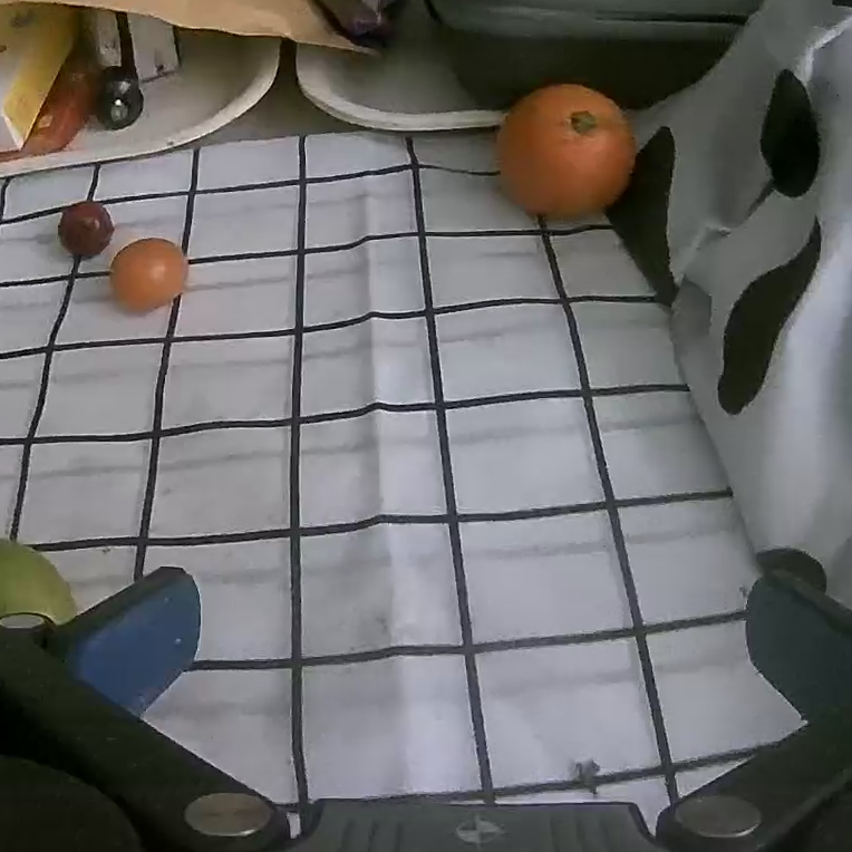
> If the image were flipped left-to-right, on which side of the small dark red fruit at pixel [86, 224] would the small orange fruit at pixel [563, 139] be, right or left?
left
> Suppose the green fruit at pixel [12, 577] slid a tiny bit left within the picture. Would its on-screen distance from the small orange fruit at pixel [563, 139] grow?
yes
> To touch the small orange fruit at pixel [563, 139], would the camera have to travel farther than the green fruit at pixel [12, 577] is from it?
yes
> Compared with the left side of the image, does the right side show more or less of the green fruit at pixel [12, 577]?
less
